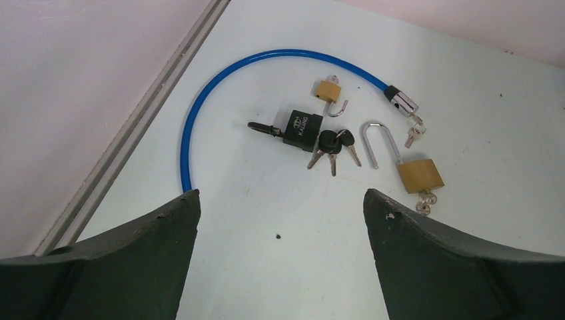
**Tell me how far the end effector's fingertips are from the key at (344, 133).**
The key at (344, 133) is 312 millimetres away.

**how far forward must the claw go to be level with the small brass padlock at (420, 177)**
Close to 167 millimetres.

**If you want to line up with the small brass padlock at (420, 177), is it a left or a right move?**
The answer is right.

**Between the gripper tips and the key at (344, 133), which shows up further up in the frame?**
The key at (344, 133) is further up in the frame.

